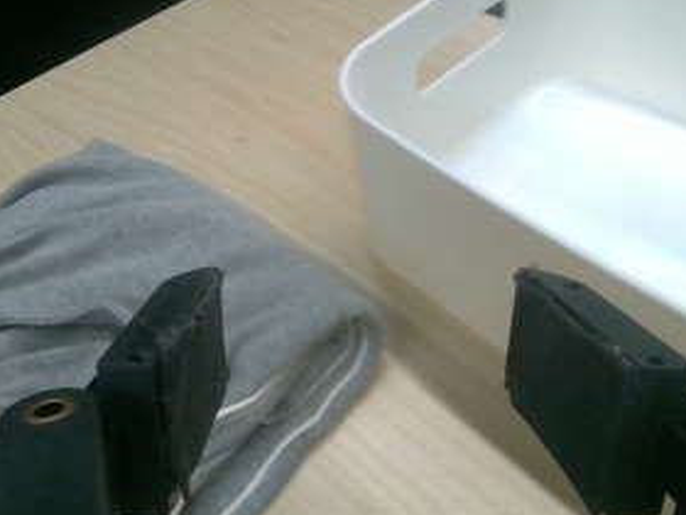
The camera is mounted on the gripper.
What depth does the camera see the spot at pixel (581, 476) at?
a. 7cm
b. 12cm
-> a
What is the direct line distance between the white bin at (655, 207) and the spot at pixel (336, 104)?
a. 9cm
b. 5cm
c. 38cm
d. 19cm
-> d
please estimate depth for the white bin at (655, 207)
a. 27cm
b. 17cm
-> a
